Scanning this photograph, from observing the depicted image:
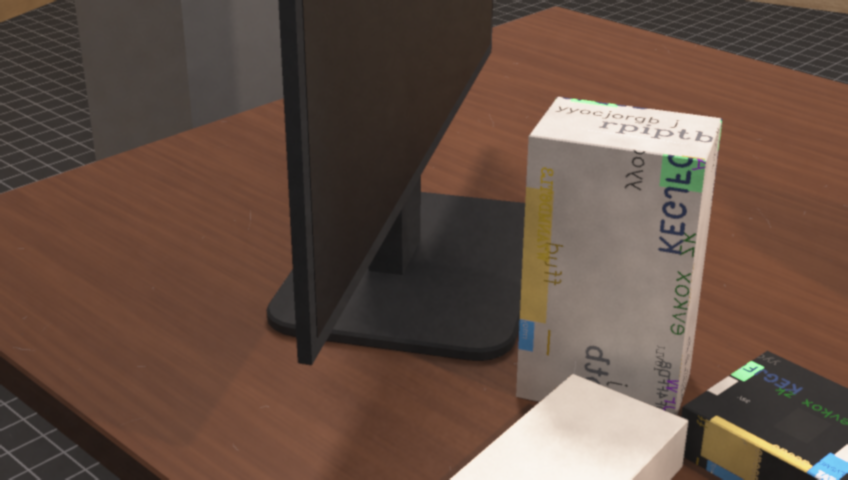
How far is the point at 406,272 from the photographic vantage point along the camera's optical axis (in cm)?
86.2

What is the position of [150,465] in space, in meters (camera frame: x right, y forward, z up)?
(-0.154, 0.686, -0.127)

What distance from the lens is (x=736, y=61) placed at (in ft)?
4.22

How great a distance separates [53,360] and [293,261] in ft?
0.84

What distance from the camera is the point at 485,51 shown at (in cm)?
103.0

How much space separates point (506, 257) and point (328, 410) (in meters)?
0.21

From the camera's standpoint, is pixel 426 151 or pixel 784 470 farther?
pixel 426 151

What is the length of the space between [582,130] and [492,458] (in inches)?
7.29

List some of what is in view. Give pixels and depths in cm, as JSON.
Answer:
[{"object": "monitor", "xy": [364, 169], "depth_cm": 68.6}]

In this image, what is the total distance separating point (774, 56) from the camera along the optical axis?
135.10 inches

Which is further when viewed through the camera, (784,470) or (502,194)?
(502,194)

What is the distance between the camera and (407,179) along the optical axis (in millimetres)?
795

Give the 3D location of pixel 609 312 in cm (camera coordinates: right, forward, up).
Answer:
(10.6, 69.5, -4.1)

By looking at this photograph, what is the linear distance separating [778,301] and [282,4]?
0.46m

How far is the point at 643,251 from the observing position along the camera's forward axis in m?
0.67

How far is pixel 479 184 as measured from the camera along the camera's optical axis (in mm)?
1015

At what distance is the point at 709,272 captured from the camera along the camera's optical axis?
0.88 meters

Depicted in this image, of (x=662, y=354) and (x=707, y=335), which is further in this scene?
(x=707, y=335)
